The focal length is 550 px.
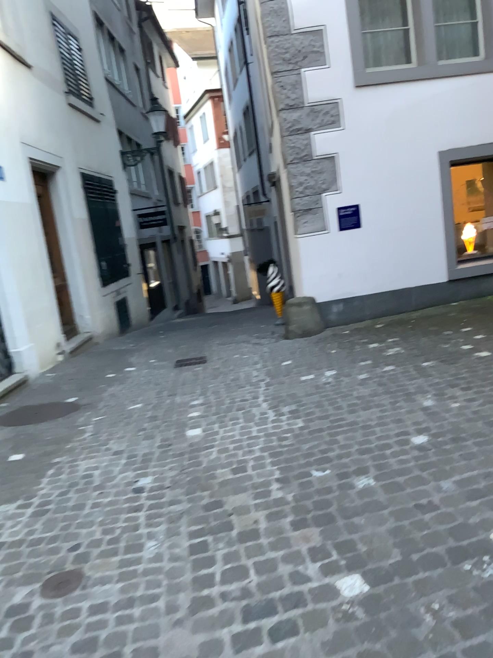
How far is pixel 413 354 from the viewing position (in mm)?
4633

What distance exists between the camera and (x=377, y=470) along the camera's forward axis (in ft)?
8.70

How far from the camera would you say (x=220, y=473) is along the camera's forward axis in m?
2.98

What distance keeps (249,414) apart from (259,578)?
1953mm

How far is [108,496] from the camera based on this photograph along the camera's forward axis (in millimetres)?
2900

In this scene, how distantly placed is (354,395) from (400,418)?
2.08 feet

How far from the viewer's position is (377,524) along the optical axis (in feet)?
7.19

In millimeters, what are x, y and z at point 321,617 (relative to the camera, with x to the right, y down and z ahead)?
(241, 940, 1742)

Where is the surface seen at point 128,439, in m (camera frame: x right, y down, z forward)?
(-0.81, 0.82, 3.79)

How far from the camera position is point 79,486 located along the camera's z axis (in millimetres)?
3088

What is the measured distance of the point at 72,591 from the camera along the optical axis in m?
2.10

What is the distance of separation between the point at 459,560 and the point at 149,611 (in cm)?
109

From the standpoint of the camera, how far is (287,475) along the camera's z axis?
280 cm

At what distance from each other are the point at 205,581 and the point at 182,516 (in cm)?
54

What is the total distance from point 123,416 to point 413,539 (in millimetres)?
2828

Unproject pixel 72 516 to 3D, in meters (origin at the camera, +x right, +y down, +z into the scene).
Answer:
(-0.86, 0.97, 2.72)

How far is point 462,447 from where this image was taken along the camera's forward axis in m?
2.68
